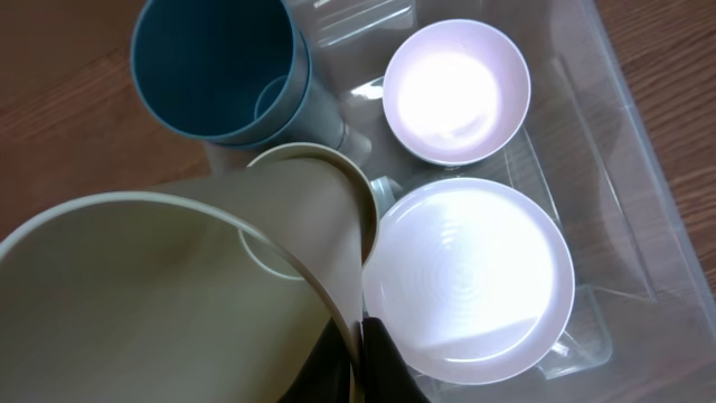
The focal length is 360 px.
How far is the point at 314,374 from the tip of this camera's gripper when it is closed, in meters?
0.032

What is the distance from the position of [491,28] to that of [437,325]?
266 mm

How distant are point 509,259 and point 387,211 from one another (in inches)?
4.80

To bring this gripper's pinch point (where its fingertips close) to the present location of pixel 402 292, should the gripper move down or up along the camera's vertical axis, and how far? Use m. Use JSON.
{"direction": "down", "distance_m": 0.052}

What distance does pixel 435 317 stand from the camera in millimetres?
347

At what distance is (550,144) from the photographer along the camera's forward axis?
35.5 cm

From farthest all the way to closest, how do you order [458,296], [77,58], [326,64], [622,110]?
[77,58], [458,296], [326,64], [622,110]

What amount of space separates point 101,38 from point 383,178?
0.370m

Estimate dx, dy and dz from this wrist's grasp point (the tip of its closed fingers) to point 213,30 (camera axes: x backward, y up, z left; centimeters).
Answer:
(-12.9, 14.1, 9.0)

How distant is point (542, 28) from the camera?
275mm

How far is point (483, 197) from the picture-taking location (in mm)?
330

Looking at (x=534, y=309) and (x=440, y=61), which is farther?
(x=534, y=309)

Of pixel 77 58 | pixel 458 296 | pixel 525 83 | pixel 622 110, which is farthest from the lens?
pixel 77 58

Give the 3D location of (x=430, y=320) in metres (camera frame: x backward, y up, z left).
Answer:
(-0.347, -0.113, -0.067)

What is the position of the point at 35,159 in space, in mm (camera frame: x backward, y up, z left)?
(-438, 53, 395)

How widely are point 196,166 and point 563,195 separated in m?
0.388

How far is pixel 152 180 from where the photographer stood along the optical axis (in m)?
0.416

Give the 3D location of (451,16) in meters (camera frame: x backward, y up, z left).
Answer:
(-0.310, 0.160, -0.079)

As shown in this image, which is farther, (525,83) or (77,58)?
(77,58)

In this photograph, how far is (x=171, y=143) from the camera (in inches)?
16.23

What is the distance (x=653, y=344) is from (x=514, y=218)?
145 mm

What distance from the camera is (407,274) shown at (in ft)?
1.142

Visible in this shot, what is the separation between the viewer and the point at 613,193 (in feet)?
0.875

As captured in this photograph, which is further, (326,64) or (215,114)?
(326,64)

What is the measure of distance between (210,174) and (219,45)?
0.195 m

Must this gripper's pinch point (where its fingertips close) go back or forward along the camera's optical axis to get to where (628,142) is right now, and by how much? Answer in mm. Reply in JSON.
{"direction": "forward", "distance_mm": 133}

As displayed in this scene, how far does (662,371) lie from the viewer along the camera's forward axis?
0.298 m
